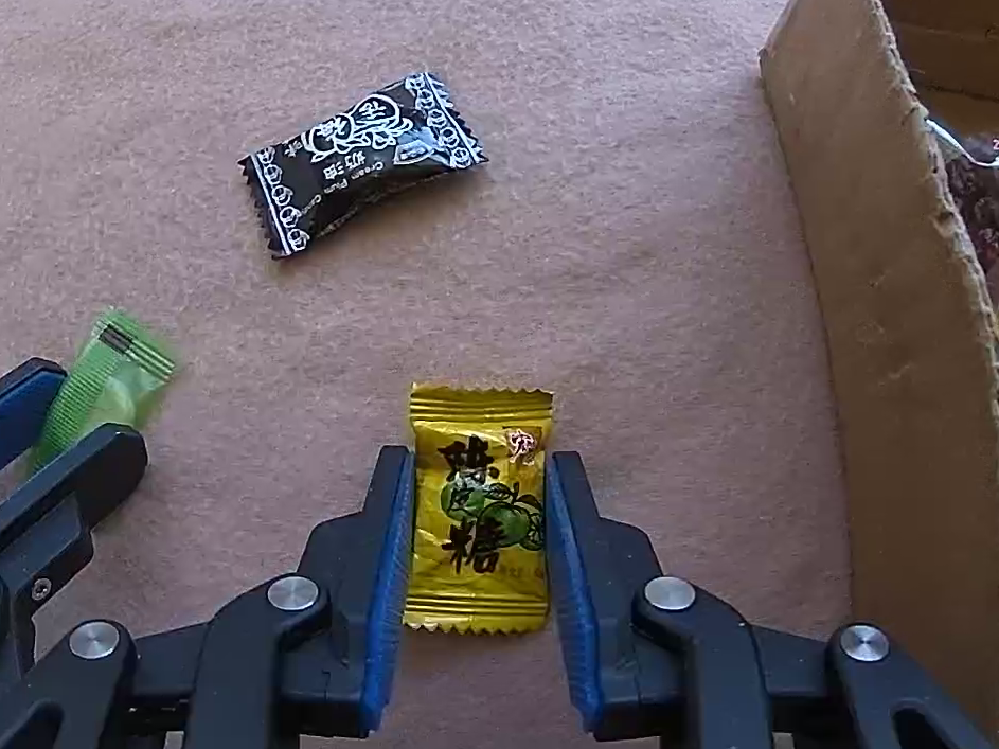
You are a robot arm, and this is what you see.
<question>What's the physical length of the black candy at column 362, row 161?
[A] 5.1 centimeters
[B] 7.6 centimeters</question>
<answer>[A]</answer>
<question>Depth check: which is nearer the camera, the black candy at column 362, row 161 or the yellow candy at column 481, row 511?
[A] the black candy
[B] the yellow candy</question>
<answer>[B]</answer>
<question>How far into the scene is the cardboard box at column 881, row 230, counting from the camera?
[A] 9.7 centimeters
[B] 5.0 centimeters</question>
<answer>[A]</answer>
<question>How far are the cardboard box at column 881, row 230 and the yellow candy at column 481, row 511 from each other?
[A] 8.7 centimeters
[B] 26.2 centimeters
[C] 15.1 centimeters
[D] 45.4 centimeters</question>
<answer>[A]</answer>
